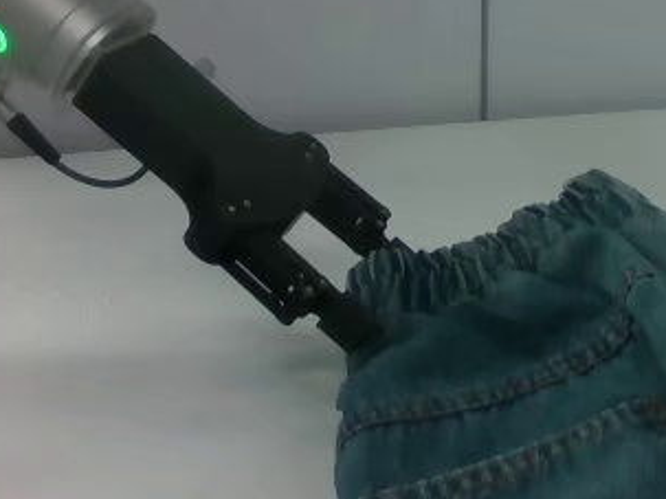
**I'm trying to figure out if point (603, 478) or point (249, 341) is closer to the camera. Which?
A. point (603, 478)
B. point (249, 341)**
A

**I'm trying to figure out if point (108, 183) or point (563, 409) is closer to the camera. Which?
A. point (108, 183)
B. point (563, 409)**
B

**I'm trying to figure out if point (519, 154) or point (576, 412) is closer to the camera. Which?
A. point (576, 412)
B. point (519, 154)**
A

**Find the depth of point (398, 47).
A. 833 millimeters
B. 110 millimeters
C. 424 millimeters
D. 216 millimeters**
A

